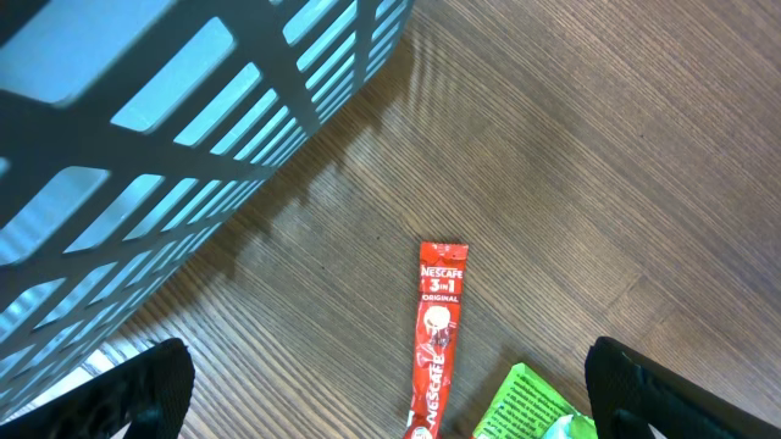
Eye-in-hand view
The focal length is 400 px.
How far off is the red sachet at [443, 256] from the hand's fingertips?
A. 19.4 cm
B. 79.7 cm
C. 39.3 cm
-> A
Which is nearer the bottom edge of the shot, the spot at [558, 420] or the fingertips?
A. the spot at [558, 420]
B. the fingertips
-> A
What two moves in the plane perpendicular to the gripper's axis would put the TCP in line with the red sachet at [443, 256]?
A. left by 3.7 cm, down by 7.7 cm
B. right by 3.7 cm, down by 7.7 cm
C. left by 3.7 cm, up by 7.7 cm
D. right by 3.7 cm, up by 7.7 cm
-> B
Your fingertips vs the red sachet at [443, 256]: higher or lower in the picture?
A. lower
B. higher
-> A
